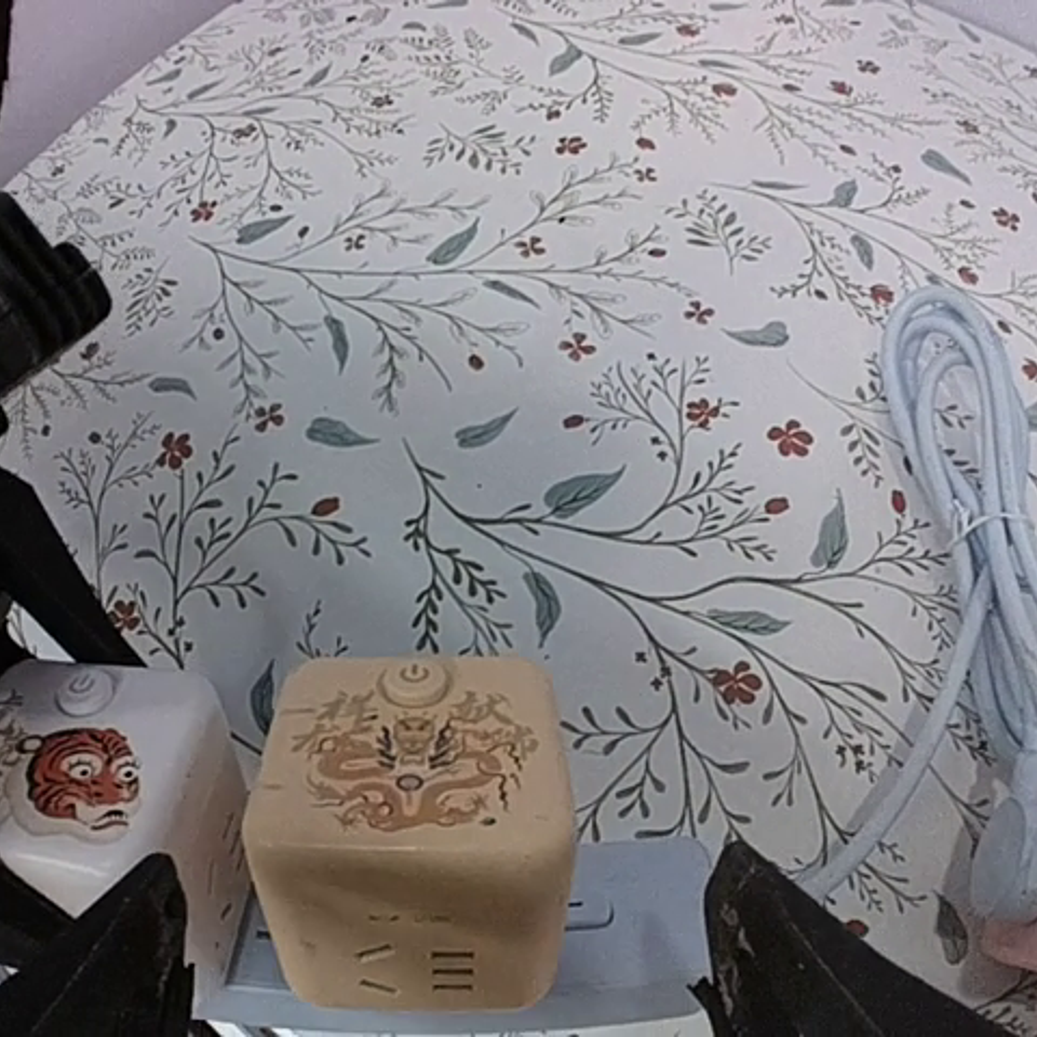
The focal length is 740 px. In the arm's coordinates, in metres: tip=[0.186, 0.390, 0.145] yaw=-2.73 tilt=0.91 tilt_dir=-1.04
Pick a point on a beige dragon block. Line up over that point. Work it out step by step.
Beige dragon block: pixel (411, 837)
Going straight down, the gripper lands at: (458, 890)
Error right in the image ≈ -0.007 m
Error up in the image ≈ 0.009 m
Image right, in the arm's axes = (cos(yaw), sin(yaw)) = (cos(-2.73), sin(-2.73)) = (-0.916, -0.400)
Image up, in the arm's axes = (-sin(yaw), cos(yaw)) = (0.400, -0.916)
Move = error right * image right + error up * image up = -0.007 * (-0.916, -0.400) + 0.009 * (0.400, -0.916) = (0.010, -0.005) m
Goal = tip + move = (0.186, 0.390) + (0.010, -0.005) = (0.196, 0.385) m
Distance to move = sqrt(0.010^2 + (-0.005)^2) = 0.011 m
Lined up to begin with (within 0.02 m)? 0.011 < 0.02, so yes
